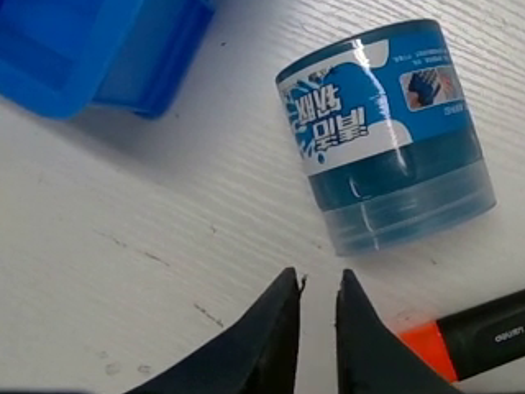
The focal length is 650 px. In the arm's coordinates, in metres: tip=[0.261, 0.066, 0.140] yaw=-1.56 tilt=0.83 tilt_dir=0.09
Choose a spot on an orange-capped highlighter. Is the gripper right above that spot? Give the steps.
Orange-capped highlighter: at (463, 345)
Spot straight below the gripper: (344, 247)
Offset right in the image: about 0.047 m
Offset up in the image: about -0.045 m
Image right, in the arm's axes = (cos(yaw), sin(yaw)) = (cos(-1.56), sin(-1.56)) = (0.011, -1.000)
Image up, in the arm's axes = (-sin(yaw), cos(yaw)) = (1.000, 0.011)
Move = offset right * image right + offset up * image up = 0.047 * (0.011, -1.000) + (-0.045) * (1.000, 0.011) = (-0.044, -0.047) m
New position = tip + move = (0.261, 0.066) + (-0.044, -0.047) = (0.217, 0.019) m
Length of the move = sqrt((-0.044)^2 + (-0.047)^2) = 0.064 m
Lined up (within 0.02 m)? 0.064 >= 0.02, so no
